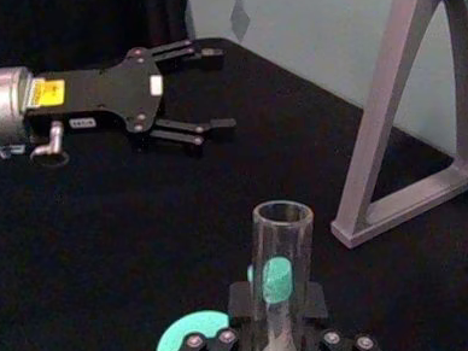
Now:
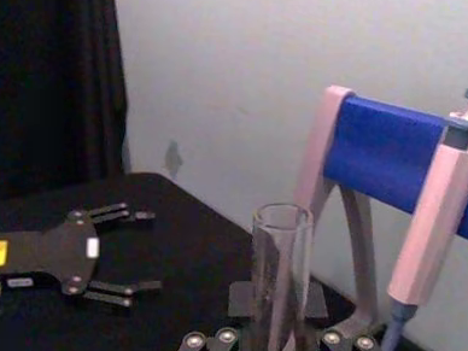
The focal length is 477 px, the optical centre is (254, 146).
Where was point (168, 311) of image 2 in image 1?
[243, 164]
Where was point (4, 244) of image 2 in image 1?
[61, 83]
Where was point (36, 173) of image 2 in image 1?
[101, 43]
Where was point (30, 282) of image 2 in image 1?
[93, 123]
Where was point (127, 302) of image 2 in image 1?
[198, 140]
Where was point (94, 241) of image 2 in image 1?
[158, 79]
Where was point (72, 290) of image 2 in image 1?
[138, 127]
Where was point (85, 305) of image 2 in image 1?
[153, 144]
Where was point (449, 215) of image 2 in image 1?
out of view
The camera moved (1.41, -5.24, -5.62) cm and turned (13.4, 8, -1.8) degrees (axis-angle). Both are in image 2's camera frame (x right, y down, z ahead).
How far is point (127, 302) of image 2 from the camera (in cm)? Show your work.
Same point in image 1: (198, 140)
Lens distortion: small
With the camera's turn undone = (198, 140) rotated by (-13.4, -8, 1.8) degrees = (125, 252)
Parallax in y = 252 - 302 = -50 px
Pixels from centre = 252 - 146 = 106 px
Depth = (focal length * move down - pixels from centre * move ahead) / parallax = (477 * (-5.24) - 106 * (-5.62)) / (-50) = (-2499.48 - (-595.72)) / (-50) = -1903.76 / (-50) = 38.1 cm
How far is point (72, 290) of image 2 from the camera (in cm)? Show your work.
Same point in image 1: (138, 127)
Lens distortion: small
With the camera's turn undone = (138, 127) rotated by (-13.4, -8, 1.8) degrees = (60, 237)
Parallax in y = 237 - 290 = -53 px
Pixels from centre = 237 - 146 = 91 px
Depth = (focal length * move down - pixels from centre * move ahead) / parallax = (477 * (-5.24) - 91 * (-5.62)) / (-53) = (-2499.48 - (-511.42)) / (-53) = -1988.06 / (-53) = 37.5 cm
